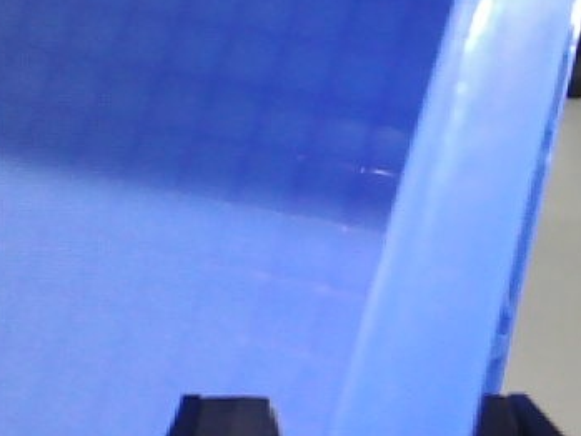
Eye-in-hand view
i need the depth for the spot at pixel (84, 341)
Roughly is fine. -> 0.27m
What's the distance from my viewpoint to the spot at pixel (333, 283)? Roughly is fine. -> 0.28m
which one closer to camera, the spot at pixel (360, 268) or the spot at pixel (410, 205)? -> the spot at pixel (410, 205)
